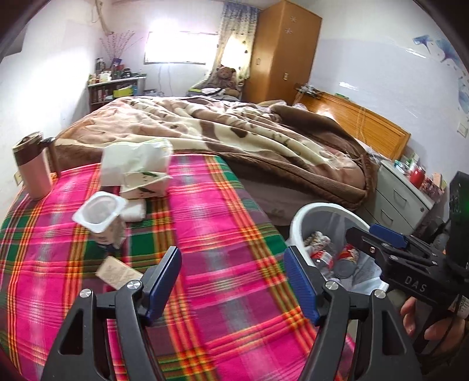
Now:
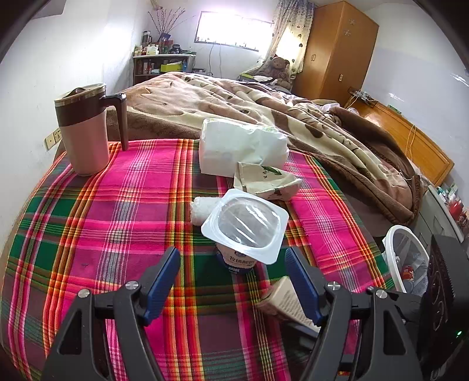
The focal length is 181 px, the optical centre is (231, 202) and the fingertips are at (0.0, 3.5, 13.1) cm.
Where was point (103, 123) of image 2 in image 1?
[43, 161]
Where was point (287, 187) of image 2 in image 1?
[151, 184]
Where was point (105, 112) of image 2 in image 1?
[43, 152]
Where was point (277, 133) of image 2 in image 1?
[162, 143]
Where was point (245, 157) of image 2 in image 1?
[131, 168]
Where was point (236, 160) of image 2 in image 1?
[122, 172]
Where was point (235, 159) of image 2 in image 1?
[122, 171]
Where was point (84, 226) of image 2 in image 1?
[33, 231]
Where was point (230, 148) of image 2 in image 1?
[118, 164]
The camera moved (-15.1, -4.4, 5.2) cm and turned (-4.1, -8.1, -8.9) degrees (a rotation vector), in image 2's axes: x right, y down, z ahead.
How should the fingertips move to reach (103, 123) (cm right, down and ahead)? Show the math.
Same point in image 1: (43, 161)
Lens distortion: too large to triangulate
Depth: about 19.7 cm
Right of the camera: about -18.9 cm
Down from the camera: about -11.5 cm
From the fingertips = (right, down, depth) - fingertips = (-18.9, -11.5, 19.7) - (0.0, 3.5, 13.1) = (-18.9, -15.0, 6.6) cm
Between the fingers? no
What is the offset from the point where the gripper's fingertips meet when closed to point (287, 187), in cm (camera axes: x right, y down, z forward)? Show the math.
Same point in image 1: (151, 184)
Lens distortion: too large to triangulate
Depth: about 22.1 cm
Right of the camera: about 7.1 cm
Down from the camera: about -1.9 cm
From the fingertips = (right, down, depth) - fingertips = (7.1, -1.9, 22.1) - (0.0, 3.5, 13.1) = (7.1, -5.4, 9.0) cm
Between the fingers? no
